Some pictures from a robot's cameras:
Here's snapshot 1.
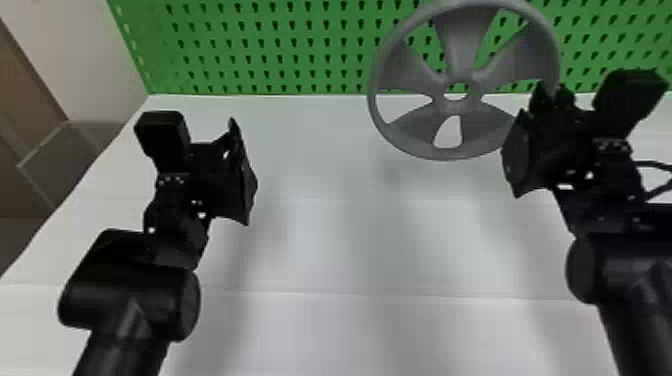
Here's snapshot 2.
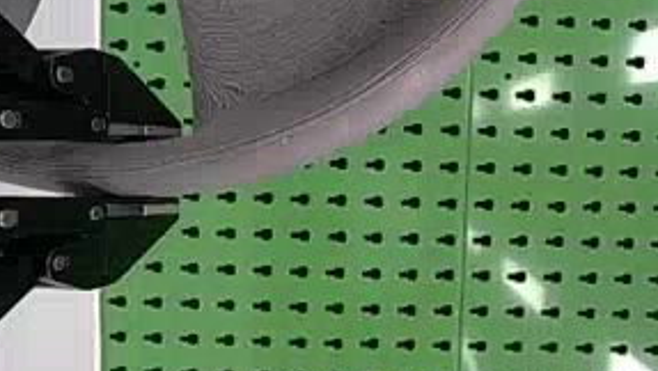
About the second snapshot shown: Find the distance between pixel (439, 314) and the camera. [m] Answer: 0.677
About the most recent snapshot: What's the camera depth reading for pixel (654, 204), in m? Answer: 0.636
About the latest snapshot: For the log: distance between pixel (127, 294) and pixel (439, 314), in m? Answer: 0.429
